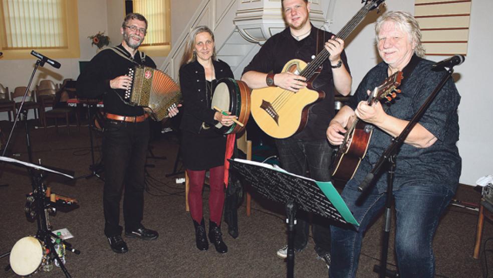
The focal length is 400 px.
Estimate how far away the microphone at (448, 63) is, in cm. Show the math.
Opposite edges: (432, 69), (465, 57)
Real span across the line of sight ≈ 15.6 cm
Span in pixels = √((465 − 432)² + (69 − 57)²) = 35 px
Depth = focal length × real span ÷ span in pixels = 400 × 15.6 ÷ 35 = 178.3 cm
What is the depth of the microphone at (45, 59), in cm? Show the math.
Opposite edges: (30, 53), (60, 67)
Real span across the line of sight ≈ 31.7 cm
Span in pixels = √((60 − 30)² + (67 − 53)²) = 33 px
Depth = focal length × real span ÷ span in pixels = 400 × 31.7 ÷ 33 = 384.2 cm
